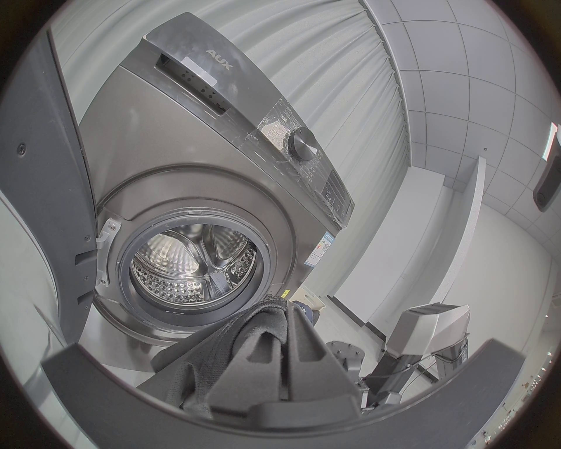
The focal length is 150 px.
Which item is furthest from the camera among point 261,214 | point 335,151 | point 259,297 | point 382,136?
point 382,136

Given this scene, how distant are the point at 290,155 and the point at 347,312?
8.848 ft

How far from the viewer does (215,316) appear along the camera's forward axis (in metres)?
0.36

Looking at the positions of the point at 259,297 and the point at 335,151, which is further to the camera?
the point at 335,151

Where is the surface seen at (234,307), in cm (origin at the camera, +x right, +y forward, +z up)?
(-13.0, 38.3, -23.3)

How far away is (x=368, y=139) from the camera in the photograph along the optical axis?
48.61 inches

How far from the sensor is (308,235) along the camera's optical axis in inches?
14.83

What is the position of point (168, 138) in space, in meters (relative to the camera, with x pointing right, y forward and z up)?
(-0.144, 0.150, 0.111)

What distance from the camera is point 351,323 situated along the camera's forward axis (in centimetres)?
189.2

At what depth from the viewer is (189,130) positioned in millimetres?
159

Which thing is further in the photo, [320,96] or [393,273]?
[393,273]

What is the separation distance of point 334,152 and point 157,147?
3.934 ft

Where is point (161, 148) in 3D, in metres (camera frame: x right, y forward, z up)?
(-0.154, 0.152, 0.098)

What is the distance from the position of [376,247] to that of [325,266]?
3.833 ft

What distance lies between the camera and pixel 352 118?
1018 mm

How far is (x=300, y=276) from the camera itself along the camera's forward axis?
0.44m

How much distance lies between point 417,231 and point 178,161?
2966 mm

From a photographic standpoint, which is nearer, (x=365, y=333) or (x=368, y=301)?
(x=365, y=333)

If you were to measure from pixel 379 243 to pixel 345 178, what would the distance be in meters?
1.64

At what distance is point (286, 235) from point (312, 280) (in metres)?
1.62

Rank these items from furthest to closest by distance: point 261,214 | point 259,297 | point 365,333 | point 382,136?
1. point 365,333
2. point 382,136
3. point 259,297
4. point 261,214

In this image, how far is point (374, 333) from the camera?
6.013 ft

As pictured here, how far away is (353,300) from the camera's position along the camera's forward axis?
2.19m
